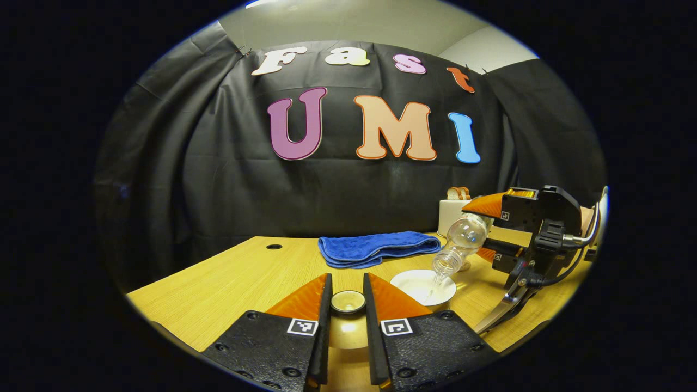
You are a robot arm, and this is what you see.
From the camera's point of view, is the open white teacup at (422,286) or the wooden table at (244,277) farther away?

wooden table

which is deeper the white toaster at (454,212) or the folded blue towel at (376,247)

white toaster

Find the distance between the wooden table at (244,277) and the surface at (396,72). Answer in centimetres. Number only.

110.3

